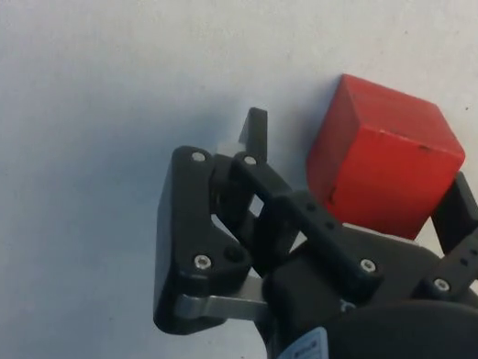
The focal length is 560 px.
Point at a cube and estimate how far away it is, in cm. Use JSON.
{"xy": [385, 164], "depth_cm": 22.9}
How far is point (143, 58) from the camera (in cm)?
25.1
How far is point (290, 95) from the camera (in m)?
0.265
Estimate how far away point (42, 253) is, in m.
0.317
